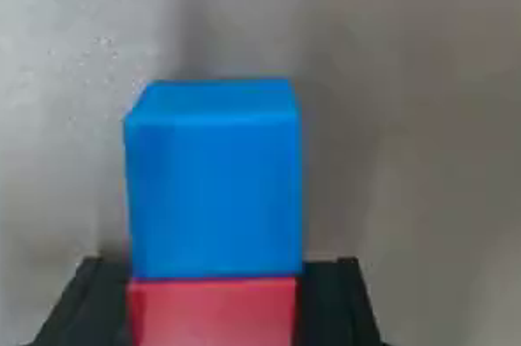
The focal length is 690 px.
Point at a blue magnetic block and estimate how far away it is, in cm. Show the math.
Position in the image: (214, 145)
Edges: (128, 181), (301, 176)
Apparent span = sqrt((301 - 128)**2 + (181 - 176)**2) = 173 px
True span ~ 3.3 cm
Depth = focal length * true span / apparent span = 690 * 3.3 / 173 = 13.2 cm
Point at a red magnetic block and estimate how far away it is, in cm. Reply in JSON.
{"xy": [211, 338], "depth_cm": 13.2}
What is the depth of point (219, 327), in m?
0.13
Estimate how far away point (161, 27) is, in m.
0.17
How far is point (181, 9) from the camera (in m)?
0.17
